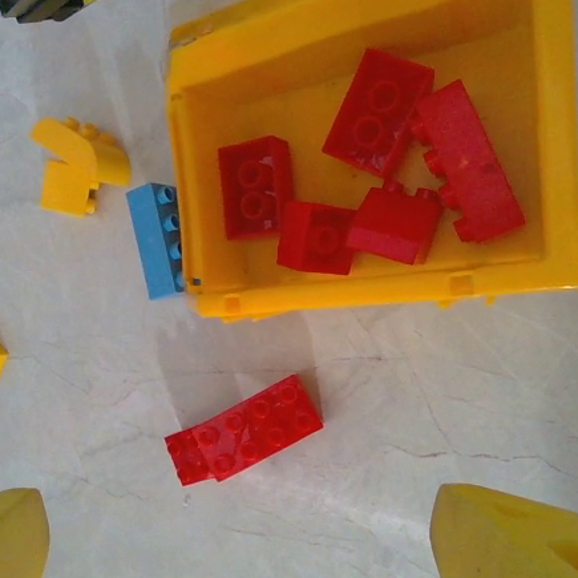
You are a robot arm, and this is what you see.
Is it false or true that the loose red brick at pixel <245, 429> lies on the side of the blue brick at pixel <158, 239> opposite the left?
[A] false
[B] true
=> B
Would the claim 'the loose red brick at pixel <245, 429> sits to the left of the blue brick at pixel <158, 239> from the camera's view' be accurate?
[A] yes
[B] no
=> B
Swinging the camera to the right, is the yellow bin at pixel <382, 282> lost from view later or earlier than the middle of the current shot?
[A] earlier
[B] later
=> B
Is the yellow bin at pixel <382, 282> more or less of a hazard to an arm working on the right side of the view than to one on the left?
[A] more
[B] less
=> A
